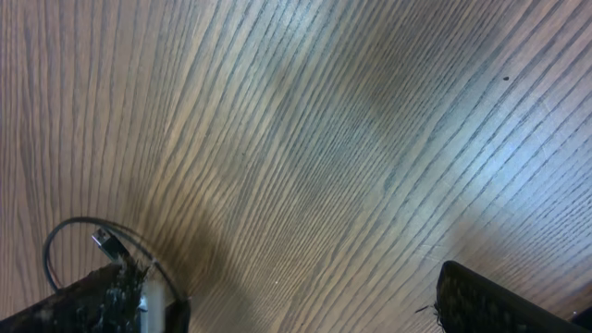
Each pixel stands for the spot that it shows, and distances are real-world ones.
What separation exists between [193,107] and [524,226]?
261 mm

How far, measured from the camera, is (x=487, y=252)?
23.5 cm

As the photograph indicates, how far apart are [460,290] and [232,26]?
0.617ft

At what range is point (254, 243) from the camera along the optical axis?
269 millimetres

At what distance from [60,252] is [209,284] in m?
0.168

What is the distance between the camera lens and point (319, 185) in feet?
0.766

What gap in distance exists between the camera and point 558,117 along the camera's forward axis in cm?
18.6

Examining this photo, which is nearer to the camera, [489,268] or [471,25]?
[471,25]

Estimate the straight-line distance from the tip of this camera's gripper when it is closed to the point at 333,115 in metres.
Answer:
0.136

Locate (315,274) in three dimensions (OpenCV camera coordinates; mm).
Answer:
(21, 99, 273)

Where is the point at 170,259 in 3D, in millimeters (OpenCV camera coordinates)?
(-121, 93, 296)

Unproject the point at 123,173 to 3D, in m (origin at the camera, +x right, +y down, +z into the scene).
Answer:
(-0.148, 0.007, 0.260)

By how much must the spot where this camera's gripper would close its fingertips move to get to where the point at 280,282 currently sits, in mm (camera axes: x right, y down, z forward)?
(-12, 77, 190)

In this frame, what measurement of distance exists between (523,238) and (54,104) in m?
0.383

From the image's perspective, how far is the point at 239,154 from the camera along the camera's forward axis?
0.765 ft

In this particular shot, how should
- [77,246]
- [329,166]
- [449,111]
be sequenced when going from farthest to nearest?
1. [77,246]
2. [329,166]
3. [449,111]

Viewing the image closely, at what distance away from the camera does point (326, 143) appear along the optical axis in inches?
8.57

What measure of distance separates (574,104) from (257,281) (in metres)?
0.276

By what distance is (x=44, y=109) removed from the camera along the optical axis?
245 mm

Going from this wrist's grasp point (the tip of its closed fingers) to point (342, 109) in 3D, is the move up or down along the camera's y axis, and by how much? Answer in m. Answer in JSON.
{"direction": "up", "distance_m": 0.073}

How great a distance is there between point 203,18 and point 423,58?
143 mm

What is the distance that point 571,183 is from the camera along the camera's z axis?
0.202 meters

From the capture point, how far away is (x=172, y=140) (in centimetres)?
23.7

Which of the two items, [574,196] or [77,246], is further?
[77,246]

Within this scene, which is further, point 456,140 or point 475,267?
point 475,267

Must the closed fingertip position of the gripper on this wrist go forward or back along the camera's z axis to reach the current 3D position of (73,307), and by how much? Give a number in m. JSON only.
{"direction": "back", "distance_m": 0.030}

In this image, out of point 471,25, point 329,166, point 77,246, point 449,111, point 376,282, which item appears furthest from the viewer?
point 77,246
